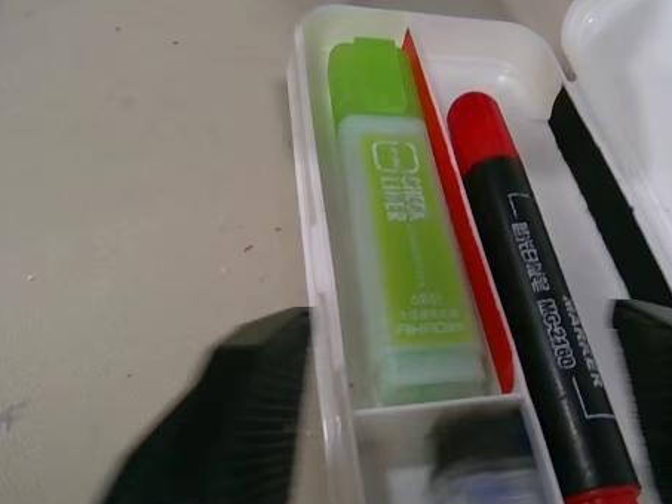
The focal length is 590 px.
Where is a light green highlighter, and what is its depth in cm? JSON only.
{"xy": [422, 335], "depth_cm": 12.8}
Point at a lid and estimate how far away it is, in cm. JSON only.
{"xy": [669, 49], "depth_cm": 17.7}
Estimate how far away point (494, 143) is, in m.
0.17
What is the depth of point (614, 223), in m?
0.17
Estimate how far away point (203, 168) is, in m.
0.17
